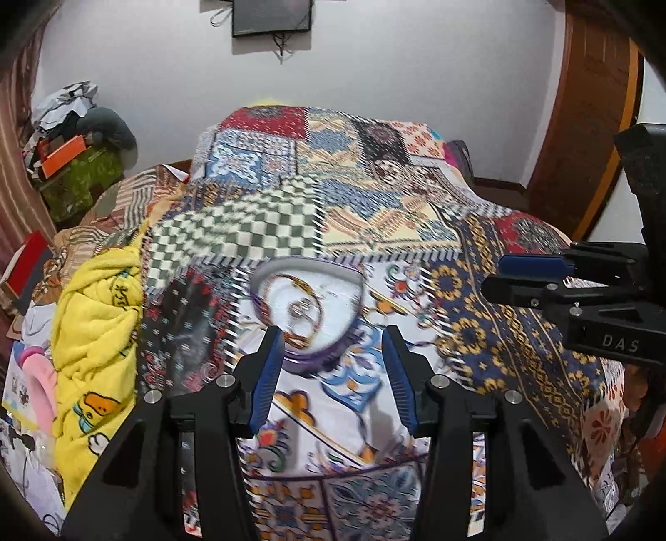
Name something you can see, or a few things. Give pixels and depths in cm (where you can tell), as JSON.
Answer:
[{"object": "patchwork bedspread", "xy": [374, 195], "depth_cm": 33.2}, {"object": "wooden door", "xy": [582, 137]}, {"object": "yellow blanket", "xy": [95, 316]}, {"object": "purple-walled jewelry box", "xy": [333, 353]}]

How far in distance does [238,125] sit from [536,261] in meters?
0.677

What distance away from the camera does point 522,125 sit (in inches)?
53.19

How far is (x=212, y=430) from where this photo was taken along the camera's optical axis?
2.11 inches

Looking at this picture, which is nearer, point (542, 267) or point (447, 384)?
point (447, 384)

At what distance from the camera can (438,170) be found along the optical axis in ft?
2.123

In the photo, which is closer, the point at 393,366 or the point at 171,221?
the point at 393,366

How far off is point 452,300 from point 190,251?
1.039 feet

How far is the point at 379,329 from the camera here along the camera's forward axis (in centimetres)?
22.3

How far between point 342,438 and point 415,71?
1.649 metres

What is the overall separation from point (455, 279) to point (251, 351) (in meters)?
0.231

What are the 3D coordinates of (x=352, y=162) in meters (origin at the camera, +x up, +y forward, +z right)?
(0.262, 0.599, 0.047)

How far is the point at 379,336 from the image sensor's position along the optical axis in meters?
0.218

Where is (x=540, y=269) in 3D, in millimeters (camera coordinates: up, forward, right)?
(-1, 141, 149)

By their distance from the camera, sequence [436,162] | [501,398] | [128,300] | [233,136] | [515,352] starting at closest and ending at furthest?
[501,398] < [515,352] < [128,300] < [233,136] < [436,162]

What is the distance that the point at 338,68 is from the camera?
3.522ft

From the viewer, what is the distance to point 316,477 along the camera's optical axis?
0.131m

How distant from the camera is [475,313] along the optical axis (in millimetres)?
246
